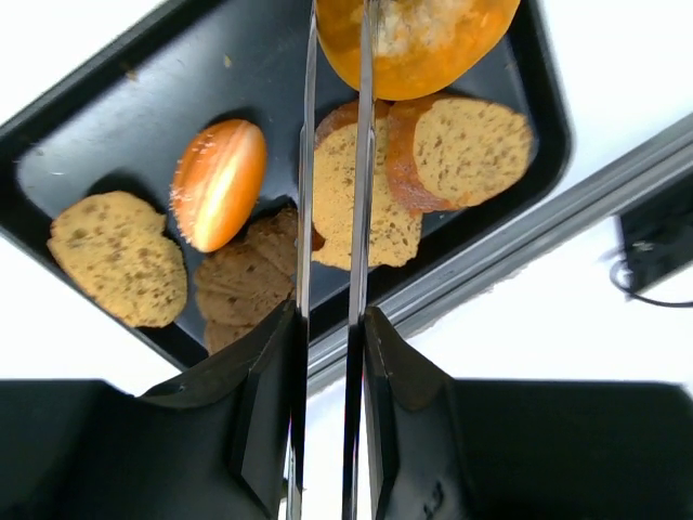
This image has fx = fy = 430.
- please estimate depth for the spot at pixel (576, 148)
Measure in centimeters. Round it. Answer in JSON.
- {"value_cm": 34}
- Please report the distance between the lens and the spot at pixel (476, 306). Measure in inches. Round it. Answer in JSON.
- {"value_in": 16}
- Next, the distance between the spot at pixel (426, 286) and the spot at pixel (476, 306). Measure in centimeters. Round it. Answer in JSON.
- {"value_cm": 6}
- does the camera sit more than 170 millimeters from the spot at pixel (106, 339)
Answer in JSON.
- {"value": true}
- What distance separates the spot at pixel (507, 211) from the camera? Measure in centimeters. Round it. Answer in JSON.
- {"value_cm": 33}
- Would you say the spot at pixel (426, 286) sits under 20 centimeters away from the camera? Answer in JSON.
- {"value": false}
